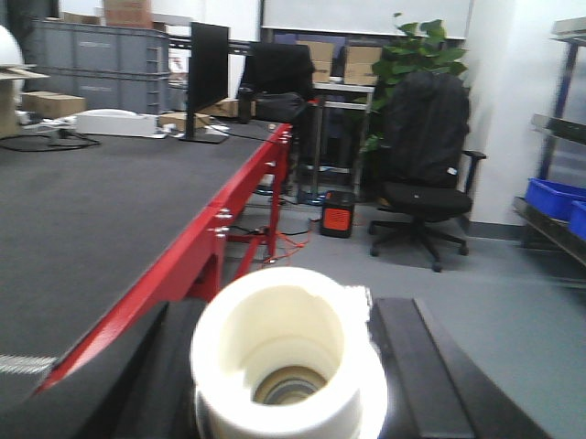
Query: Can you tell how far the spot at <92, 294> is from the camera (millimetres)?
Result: Looks like 700 millimetres.
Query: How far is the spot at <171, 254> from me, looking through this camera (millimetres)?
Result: About 861 millimetres.
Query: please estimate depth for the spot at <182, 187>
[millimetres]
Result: Looks like 1287 millimetres.
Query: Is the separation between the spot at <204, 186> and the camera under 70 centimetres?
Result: Nope
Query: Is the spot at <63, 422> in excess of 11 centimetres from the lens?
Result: Nope
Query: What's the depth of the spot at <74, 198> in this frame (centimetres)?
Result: Its depth is about 107.6 centimetres.
